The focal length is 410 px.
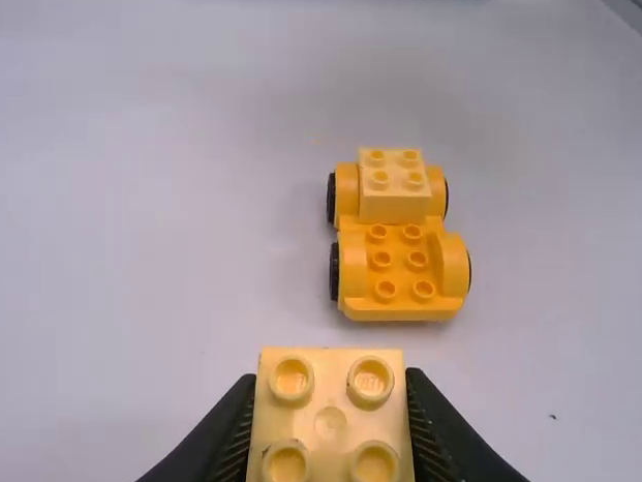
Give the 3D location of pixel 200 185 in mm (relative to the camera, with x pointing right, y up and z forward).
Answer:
(-72, 33, 241)

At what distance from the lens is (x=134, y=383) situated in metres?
0.165

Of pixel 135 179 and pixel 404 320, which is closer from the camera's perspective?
pixel 404 320

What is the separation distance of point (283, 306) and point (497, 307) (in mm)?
102

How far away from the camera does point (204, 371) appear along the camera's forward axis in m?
0.169

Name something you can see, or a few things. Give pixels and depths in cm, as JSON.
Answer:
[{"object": "light yellow block", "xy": [395, 192], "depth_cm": 18.4}]

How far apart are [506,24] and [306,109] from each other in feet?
0.842

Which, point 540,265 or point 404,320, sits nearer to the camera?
point 404,320

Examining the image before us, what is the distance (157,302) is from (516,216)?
0.198m

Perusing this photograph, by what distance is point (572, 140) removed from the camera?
27.9 cm

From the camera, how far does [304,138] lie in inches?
10.73

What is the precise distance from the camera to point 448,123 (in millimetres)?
287

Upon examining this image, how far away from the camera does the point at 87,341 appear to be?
0.176 m

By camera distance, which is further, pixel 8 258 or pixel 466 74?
pixel 466 74

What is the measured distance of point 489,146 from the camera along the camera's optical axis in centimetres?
27.2

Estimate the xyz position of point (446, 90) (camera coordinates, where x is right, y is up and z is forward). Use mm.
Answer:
(99, 119, 317)

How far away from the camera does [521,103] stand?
0.308 meters

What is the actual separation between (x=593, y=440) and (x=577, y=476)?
17 millimetres
